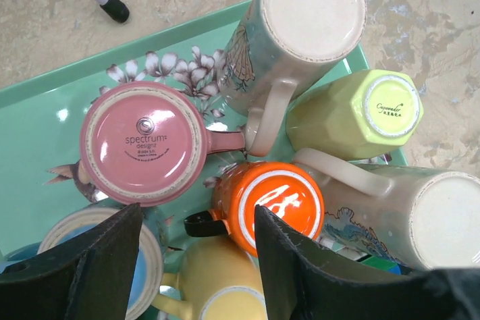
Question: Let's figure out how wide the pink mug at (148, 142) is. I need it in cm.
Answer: approximately 8.3 cm

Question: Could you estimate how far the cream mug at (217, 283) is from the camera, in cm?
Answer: approximately 21.7 cm

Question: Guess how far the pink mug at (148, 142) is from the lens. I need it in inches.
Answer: approximately 7.7 in

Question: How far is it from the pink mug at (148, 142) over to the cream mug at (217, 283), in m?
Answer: approximately 0.116 m

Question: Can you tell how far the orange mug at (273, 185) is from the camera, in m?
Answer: approximately 0.234 m

